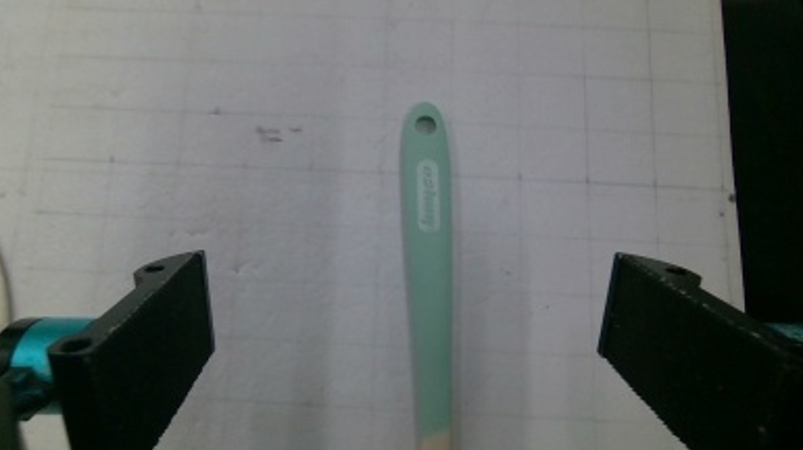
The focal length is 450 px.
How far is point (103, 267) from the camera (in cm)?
15.3
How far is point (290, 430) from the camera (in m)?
0.146
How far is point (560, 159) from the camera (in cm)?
15.7
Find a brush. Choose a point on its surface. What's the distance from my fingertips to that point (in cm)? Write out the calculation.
Where the fingertips would meet: at (399, 279), depth ≈ 11.4 cm
Brush: at (430, 282), depth ≈ 15.1 cm
Forward = object depth − fingertip depth = 15.1 − 11.4 = 3.7 cm
Right of the fingertips ≈ 1.3 cm
Down from the fingertips ≈ 0.3 cm
Distance = √(forward² + right² + down²) = √(3.7² + 1.3² + 0.3²) = 3.9 cm
